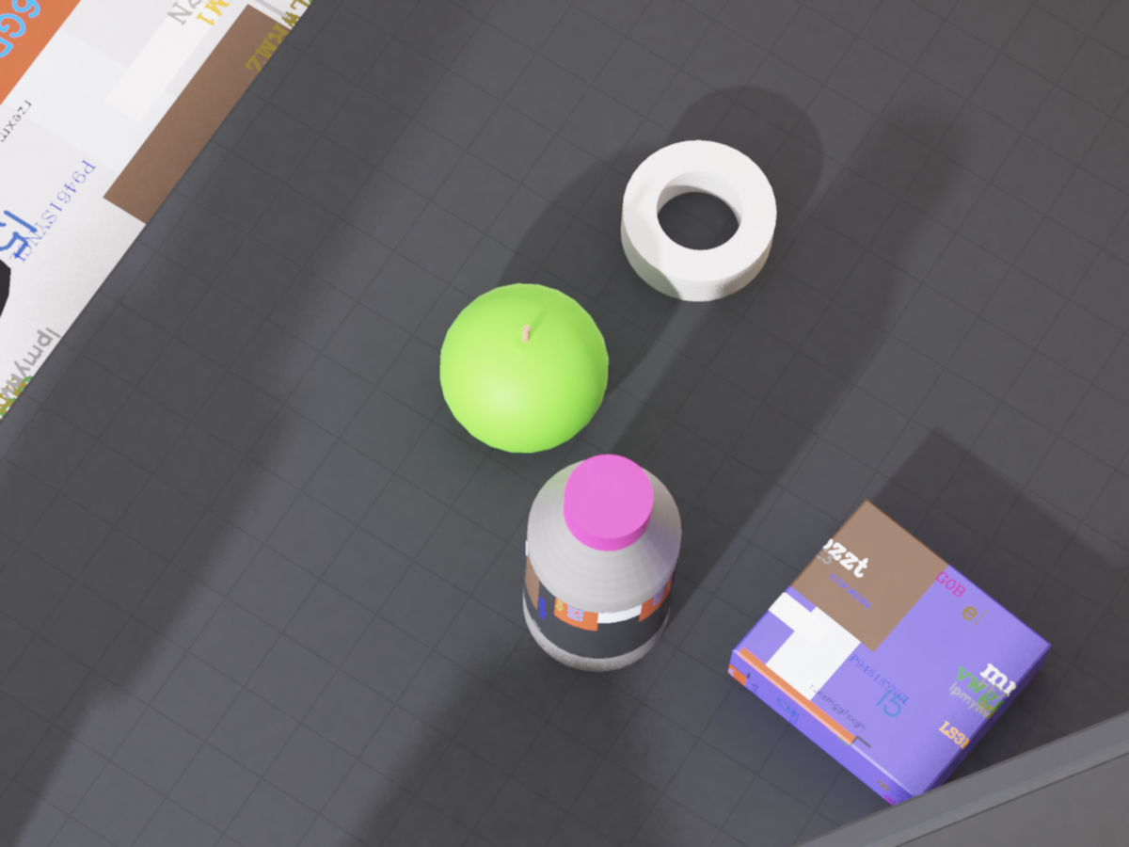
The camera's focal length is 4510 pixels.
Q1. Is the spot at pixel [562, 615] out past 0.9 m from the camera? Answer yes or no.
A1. Yes

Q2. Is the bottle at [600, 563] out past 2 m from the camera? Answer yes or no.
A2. No

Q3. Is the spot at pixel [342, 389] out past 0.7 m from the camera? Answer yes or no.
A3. Yes

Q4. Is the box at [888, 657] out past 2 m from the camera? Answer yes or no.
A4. No

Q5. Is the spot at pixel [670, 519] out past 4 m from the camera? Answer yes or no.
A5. No

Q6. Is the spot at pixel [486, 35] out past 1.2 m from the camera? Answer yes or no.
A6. Yes

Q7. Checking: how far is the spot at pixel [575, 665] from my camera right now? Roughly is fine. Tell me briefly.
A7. In this image, the depth of the spot at pixel [575, 665] is roughly 1.6 m.

